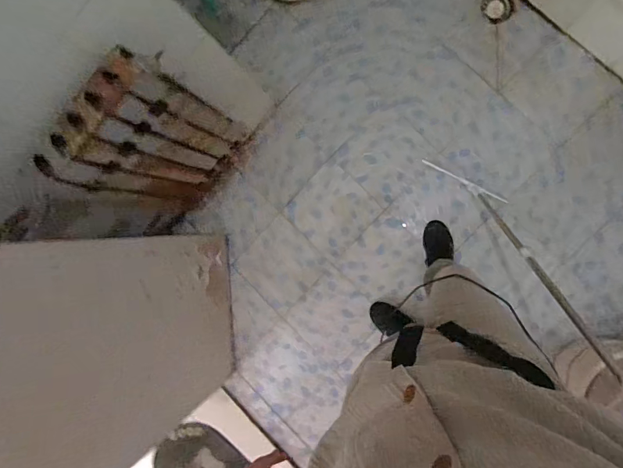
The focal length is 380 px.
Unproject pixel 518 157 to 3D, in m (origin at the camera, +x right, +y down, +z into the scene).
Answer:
(0.760, -0.281, 1.384)

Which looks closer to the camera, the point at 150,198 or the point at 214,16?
the point at 150,198

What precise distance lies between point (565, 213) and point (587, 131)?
0.329 metres

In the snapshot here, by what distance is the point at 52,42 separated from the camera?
0.735 meters

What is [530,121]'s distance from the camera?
4.503 ft

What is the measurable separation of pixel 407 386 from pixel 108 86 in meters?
0.815

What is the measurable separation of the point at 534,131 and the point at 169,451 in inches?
74.97

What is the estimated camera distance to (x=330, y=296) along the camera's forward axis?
1.554 metres

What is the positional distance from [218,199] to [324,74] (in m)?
0.676

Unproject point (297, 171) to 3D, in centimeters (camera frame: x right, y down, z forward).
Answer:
(-5.8, -25.6, 157.4)

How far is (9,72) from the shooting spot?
705mm

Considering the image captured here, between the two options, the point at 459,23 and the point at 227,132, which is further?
the point at 459,23

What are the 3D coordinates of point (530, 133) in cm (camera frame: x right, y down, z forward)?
(80.0, -36.9, 137.4)

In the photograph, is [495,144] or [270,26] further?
[270,26]

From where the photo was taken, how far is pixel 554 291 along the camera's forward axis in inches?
32.65

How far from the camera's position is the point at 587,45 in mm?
1318

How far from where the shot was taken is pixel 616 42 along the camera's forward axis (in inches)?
49.20

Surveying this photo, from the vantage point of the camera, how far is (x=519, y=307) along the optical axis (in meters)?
1.396

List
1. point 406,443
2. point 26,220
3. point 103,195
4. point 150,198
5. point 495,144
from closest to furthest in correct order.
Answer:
point 406,443 → point 26,220 → point 103,195 → point 150,198 → point 495,144

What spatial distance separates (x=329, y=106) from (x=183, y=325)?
1.012 metres

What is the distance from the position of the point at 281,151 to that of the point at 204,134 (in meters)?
0.515

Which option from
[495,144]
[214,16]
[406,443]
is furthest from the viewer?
[214,16]

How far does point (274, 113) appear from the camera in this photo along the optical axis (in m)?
1.555
